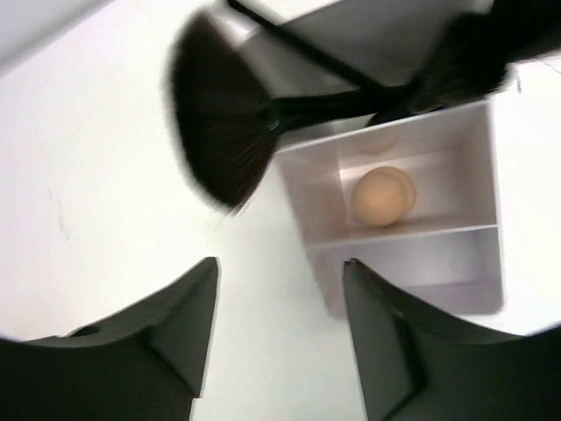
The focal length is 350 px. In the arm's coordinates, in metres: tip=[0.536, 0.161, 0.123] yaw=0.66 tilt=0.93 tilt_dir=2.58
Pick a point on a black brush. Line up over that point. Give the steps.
Black brush: pixel (230, 123)
Spot straight below the gripper: (320, 252)
Gap right in the image ≈ -0.016 m
Gap up in the image ≈ 0.061 m
Image right, in the arm's axes = (cos(yaw), sin(yaw)) = (cos(0.66), sin(0.66)) = (0.790, 0.613)
Image up, in the arm's axes = (-sin(yaw), cos(yaw)) = (-0.613, 0.790)
Move = gap right × image right + gap up × image up = -0.016 × (0.790, 0.613) + 0.061 × (-0.613, 0.790) = (-0.050, 0.038) m
New position = tip + move = (0.536, 0.161) + (-0.050, 0.038) = (0.486, 0.199) m
Length of the move = √((-0.050)² + 0.038²) = 0.063 m
Lined up before moving (within 0.02 m)? 0.063 ≥ 0.02, so no
